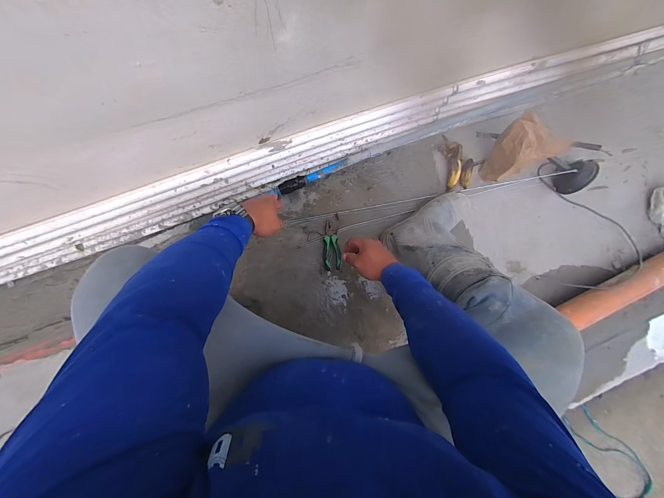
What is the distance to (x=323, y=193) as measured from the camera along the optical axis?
917 mm

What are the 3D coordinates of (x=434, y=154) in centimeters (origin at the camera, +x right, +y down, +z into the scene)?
(34.2, -31.4, 94.8)

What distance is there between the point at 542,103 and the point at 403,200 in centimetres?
57.8

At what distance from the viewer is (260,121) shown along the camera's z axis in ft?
1.862

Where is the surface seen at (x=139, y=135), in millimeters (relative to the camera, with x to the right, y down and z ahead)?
(-318, -186, 469)

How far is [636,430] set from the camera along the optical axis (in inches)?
47.30

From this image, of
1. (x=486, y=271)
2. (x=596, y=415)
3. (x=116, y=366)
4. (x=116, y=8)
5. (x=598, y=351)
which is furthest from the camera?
(x=596, y=415)

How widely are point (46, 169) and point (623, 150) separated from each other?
1607 mm

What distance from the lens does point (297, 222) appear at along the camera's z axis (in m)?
0.899

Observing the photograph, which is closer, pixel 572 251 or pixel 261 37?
pixel 261 37

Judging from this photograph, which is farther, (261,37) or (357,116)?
(357,116)

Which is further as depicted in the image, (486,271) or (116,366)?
(486,271)

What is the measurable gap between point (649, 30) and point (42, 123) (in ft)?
4.268

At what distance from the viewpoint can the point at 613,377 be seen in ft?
3.096

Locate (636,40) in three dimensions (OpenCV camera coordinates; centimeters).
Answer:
(79.9, -54.9, 74.7)

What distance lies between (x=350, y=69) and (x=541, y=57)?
1.742ft

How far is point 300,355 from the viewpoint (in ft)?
1.433

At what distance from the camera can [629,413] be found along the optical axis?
121.6cm

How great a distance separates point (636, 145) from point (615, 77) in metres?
0.251

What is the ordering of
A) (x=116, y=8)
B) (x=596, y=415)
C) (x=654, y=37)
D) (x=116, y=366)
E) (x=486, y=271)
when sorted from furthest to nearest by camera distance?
1. (x=596, y=415)
2. (x=654, y=37)
3. (x=486, y=271)
4. (x=116, y=8)
5. (x=116, y=366)

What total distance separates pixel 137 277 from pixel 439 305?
42.4 centimetres

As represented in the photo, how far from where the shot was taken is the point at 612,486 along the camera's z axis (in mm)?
1132

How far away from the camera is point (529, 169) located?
3.039ft
